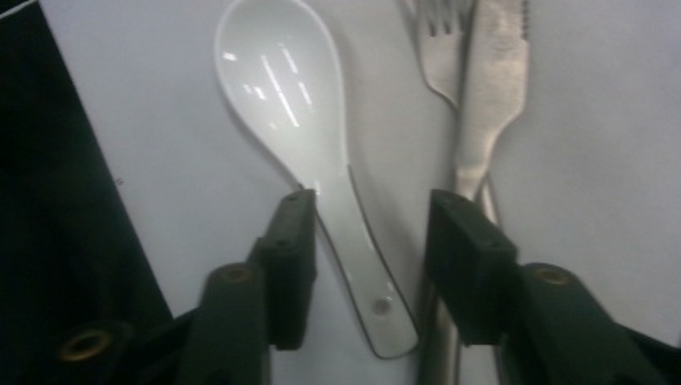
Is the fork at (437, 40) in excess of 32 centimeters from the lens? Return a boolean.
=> False
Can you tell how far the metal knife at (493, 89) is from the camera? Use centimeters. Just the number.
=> 12.3
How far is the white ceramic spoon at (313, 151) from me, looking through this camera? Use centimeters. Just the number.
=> 13.3
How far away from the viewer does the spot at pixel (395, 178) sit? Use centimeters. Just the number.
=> 13.3
